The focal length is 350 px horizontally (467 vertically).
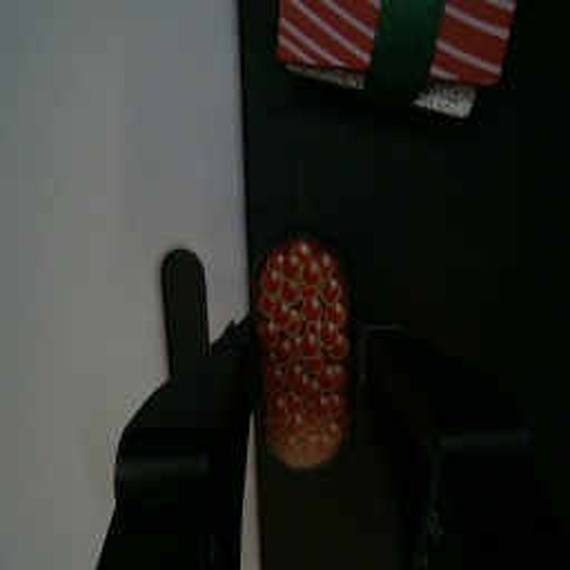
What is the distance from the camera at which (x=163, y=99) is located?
0.169m

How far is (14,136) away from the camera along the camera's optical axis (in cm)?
17.9

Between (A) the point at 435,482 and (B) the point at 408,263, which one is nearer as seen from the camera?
(A) the point at 435,482

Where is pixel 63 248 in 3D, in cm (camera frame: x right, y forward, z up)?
(-11.9, 18.6, 1.5)

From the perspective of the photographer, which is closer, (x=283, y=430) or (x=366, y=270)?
(x=283, y=430)

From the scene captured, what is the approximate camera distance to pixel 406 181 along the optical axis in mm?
166

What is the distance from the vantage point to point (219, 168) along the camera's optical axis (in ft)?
0.566

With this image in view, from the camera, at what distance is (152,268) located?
0.184 meters

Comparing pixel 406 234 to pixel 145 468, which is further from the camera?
pixel 406 234

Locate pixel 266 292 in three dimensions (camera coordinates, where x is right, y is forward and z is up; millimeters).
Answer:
(-7, 124, -2)

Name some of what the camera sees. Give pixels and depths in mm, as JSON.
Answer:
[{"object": "salmon roe sushi", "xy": [301, 352], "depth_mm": 125}, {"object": "dark bench", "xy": [424, 268], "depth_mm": 172}]

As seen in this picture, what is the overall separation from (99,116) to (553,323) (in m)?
0.239

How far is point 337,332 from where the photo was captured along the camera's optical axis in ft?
0.408

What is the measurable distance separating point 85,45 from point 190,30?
5.3 cm

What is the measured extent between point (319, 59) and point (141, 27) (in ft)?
0.300

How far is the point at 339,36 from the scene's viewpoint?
131 millimetres

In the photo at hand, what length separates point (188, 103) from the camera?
169 millimetres

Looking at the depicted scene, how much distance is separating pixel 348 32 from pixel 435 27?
32 millimetres
